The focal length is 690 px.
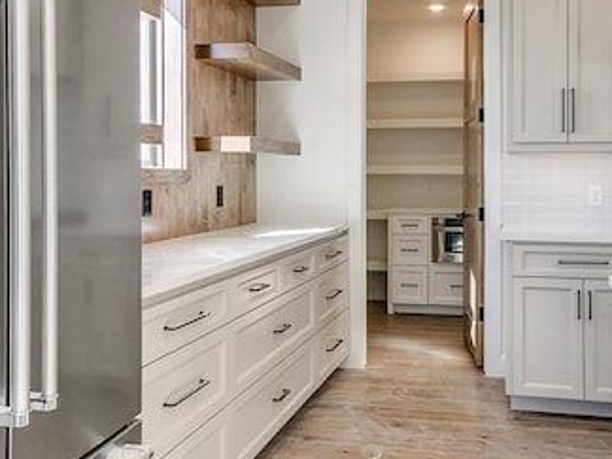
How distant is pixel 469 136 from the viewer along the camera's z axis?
4.48 metres

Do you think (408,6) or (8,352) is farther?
(408,6)

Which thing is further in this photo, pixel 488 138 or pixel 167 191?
pixel 488 138

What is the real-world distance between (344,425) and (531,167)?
5.79 ft

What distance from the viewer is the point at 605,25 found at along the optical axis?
3.38 metres

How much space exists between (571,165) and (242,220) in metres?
1.93

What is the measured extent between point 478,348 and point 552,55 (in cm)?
178

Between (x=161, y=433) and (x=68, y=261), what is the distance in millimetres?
920

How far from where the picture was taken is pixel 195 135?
343 cm

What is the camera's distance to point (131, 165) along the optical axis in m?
1.43

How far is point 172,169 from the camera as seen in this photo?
3.20 metres

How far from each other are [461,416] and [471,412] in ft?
0.26

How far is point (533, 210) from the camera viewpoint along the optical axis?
12.6 ft

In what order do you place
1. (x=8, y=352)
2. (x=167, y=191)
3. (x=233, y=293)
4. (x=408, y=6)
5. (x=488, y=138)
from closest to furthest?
(x=8, y=352)
(x=233, y=293)
(x=167, y=191)
(x=488, y=138)
(x=408, y=6)

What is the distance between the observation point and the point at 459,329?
529 cm

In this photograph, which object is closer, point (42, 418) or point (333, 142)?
point (42, 418)

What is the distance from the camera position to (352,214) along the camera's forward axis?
4187 millimetres

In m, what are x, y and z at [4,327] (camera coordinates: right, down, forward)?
(-0.44, 0.14, 1.04)

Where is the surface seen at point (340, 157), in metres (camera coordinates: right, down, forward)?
(0.22, -0.44, 4.17)

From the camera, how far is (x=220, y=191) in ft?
12.5

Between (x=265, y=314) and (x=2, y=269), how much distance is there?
1.82 m

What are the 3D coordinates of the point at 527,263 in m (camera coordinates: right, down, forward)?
(1.11, 0.17, 3.39)

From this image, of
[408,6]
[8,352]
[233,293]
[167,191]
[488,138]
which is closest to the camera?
[8,352]
